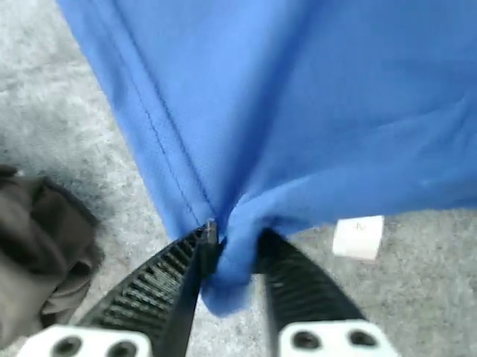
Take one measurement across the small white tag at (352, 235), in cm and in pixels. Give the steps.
Actual span ≈ 1.8 cm
Opposite edges: (334, 234), (380, 238)
Span in pixels = sqrt((380 - 334)^2 + (238 - 234)^2) = 46 px
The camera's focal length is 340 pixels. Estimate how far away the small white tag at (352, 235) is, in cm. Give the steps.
Distance from the camera = focal length * actual span / span in pixels = 340 * 1.8 / 46 = 13.3 cm
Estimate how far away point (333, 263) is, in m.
0.146
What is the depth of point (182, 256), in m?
0.107
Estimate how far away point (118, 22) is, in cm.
13.1
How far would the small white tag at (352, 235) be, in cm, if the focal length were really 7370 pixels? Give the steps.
Distance from the camera = focal length * actual span / span in pixels = 7370 * 1.8 / 46 = 288.4 cm
